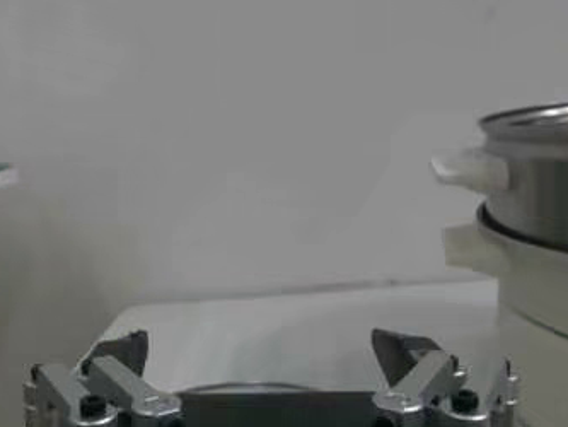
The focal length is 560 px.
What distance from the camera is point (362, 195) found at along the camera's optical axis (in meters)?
0.73

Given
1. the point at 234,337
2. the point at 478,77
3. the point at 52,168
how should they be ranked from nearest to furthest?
the point at 234,337 → the point at 478,77 → the point at 52,168

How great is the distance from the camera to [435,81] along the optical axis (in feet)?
2.26

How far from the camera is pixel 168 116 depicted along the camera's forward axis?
0.72 m

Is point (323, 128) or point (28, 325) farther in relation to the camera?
point (28, 325)

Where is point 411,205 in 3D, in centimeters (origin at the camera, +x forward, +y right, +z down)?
(72.3, 15.9, -1.0)

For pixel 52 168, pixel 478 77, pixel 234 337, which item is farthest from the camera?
pixel 52 168

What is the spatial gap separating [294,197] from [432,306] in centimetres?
21.4

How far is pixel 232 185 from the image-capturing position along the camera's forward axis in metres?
0.73

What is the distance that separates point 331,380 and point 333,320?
131 mm

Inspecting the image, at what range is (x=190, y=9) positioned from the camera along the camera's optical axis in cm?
69.4

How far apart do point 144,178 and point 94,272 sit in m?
0.16

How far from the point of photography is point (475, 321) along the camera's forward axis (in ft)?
2.00

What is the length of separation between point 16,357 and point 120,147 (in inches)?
14.38

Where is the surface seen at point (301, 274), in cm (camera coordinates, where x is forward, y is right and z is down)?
(75.3, 2.1, 8.0)

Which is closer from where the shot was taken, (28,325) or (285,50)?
(285,50)

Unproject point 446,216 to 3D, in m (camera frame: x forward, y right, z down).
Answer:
(0.723, 0.201, 0.003)

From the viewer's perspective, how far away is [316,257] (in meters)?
0.75

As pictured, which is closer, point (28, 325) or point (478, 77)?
point (478, 77)

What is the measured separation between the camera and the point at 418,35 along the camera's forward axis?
67.9cm

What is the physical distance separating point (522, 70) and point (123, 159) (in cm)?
50.6

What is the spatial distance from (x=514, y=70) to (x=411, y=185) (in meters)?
0.18

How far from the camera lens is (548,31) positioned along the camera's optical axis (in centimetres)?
66.7
